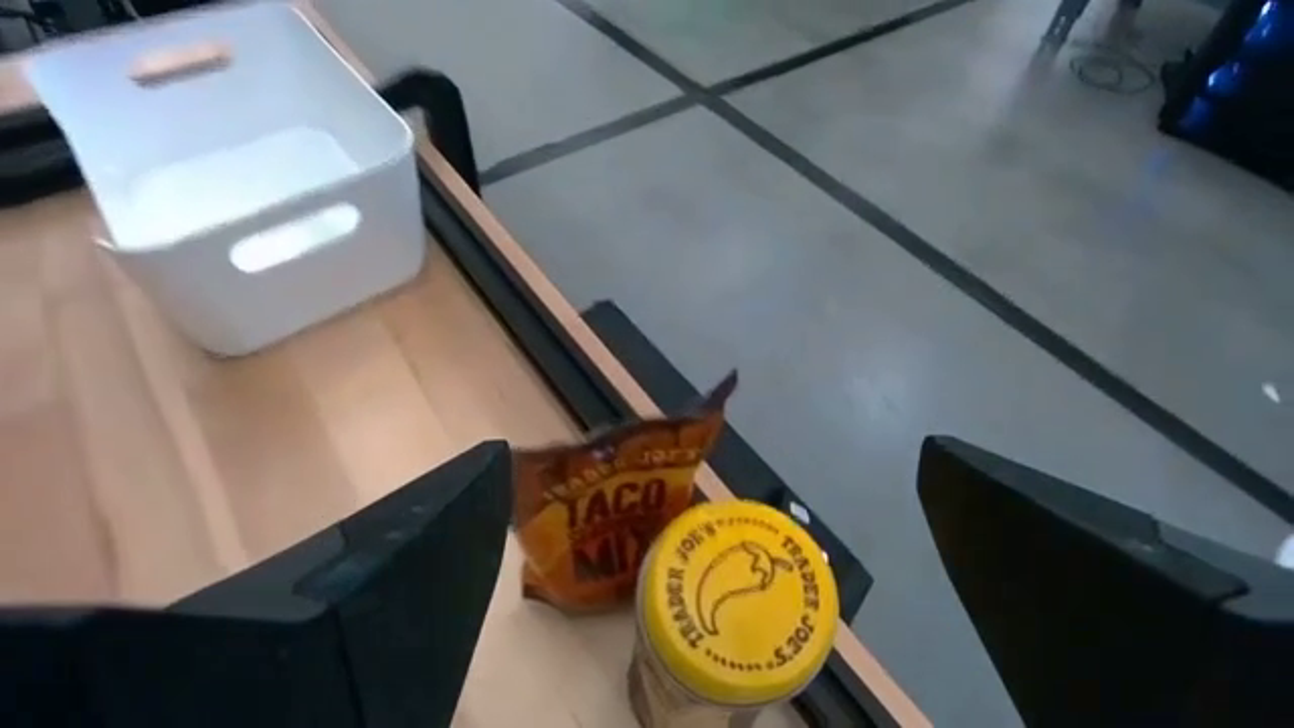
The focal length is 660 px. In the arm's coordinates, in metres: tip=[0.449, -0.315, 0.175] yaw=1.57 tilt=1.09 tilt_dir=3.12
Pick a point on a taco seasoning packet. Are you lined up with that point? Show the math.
Taco seasoning packet: at (605, 504)
Spot straight below the gripper: (678, 611)
Gap right in the image ≈ -0.019 m
Gap up in the image ≈ 0.043 m
Image right, in the arm's axes = (cos(yaw), sin(yaw)) = (cos(1.57), sin(1.57)) = (0.001, 1.000)
Image up, in the arm's axes = (-sin(yaw), cos(yaw)) = (-1.000, 0.001)
Move = gap right · image right + gap up · image up = -0.019 · (0.001, 1.000) + 0.043 · (-1.000, 0.001) = (-0.043, -0.019) m
Goal = tip + move = (0.449, -0.315) + (-0.043, -0.019) = (0.406, -0.334) m
Length of the move = √((-0.043)² + (-0.019)²) = 0.047 m
Lined up (within 0.02 m)? 0.047 ≥ 0.02, so no
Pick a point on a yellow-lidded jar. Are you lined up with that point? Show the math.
Yellow-lidded jar: at (736, 593)
Spot straight below the gripper: (678, 611)
Gap right in the image ≈ 0.014 m
Gap up in the image ≈ 0.004 m
Image right, in the arm's axes = (cos(yaw), sin(yaw)) = (cos(1.57), sin(1.57)) = (0.001, 1.000)
Image up, in the arm's axes = (-sin(yaw), cos(yaw)) = (-1.000, 0.001)
Move = gap right · image right + gap up · image up = 0.014 · (0.001, 1.000) + 0.004 · (-1.000, 0.001) = (-0.004, 0.014) m
Goal = tip + move = (0.449, -0.315) + (-0.004, 0.014) = (0.445, -0.301) m
Length of the move = √((-0.004)² + 0.014²) = 0.015 m
Lined up (within 0.02 m)? 0.015 < 0.02, so yes
